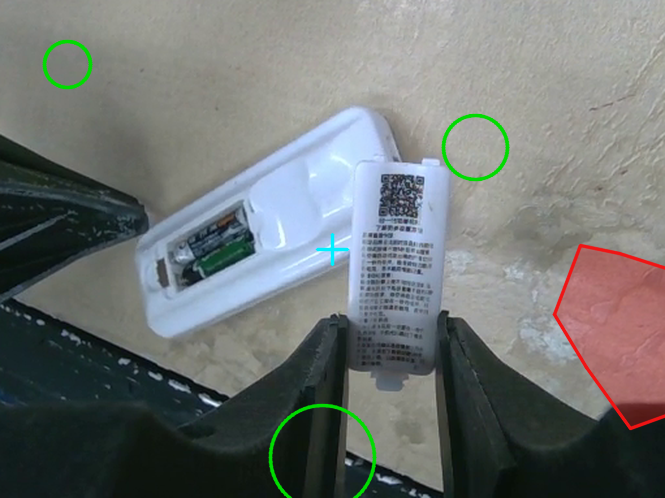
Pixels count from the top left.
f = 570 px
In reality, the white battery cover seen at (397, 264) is 1 inch wide.
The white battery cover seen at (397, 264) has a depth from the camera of 6 inches.
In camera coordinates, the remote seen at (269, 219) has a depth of 8 inches.
